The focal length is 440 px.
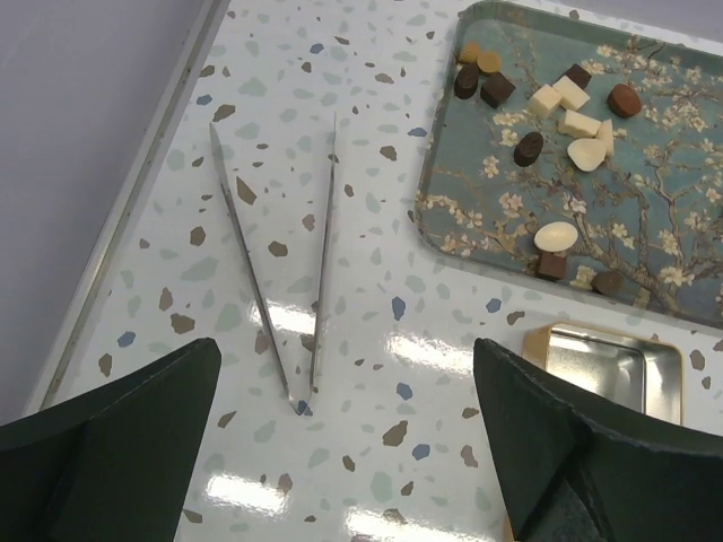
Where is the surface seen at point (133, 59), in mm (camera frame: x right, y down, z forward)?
(-225, -206, 417)

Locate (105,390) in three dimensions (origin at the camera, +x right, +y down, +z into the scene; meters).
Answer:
(-0.058, 0.026, 0.097)

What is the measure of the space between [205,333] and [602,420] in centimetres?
35.8

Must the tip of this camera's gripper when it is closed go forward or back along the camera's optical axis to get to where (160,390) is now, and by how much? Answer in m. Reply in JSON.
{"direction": "back", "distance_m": 0.043}

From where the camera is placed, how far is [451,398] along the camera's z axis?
38.4 centimetres

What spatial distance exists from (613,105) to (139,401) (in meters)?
0.515

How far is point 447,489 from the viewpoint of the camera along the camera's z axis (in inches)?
14.33

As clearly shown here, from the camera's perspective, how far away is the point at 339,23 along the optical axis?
481 mm

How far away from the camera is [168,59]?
45.9cm

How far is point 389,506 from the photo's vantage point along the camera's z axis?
0.358 meters

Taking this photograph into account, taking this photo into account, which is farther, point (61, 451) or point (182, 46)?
point (182, 46)

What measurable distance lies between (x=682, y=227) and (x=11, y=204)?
23.24 inches

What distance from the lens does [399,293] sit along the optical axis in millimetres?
406

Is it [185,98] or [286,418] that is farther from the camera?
[185,98]

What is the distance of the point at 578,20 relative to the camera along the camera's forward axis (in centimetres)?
48.3

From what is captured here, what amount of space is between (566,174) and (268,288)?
0.314m

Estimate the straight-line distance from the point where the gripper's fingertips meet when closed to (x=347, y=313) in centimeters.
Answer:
25.0

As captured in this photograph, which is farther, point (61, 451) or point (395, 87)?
point (395, 87)

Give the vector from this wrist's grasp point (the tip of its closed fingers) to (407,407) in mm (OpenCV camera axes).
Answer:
(41, 90, 231)

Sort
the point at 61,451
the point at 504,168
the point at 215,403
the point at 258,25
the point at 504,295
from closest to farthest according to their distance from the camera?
1. the point at 61,451
2. the point at 215,403
3. the point at 504,295
4. the point at 504,168
5. the point at 258,25

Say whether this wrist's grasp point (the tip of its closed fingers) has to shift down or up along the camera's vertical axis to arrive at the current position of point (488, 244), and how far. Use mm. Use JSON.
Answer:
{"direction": "up", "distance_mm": 53}

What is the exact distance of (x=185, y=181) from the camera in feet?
1.383

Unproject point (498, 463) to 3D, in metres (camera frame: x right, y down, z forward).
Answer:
(0.036, 0.053, 0.122)

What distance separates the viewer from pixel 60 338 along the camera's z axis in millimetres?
385

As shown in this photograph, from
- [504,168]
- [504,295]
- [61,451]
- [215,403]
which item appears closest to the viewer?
[61,451]

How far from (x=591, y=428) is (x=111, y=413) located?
0.089 metres

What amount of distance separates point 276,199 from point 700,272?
1.369 feet
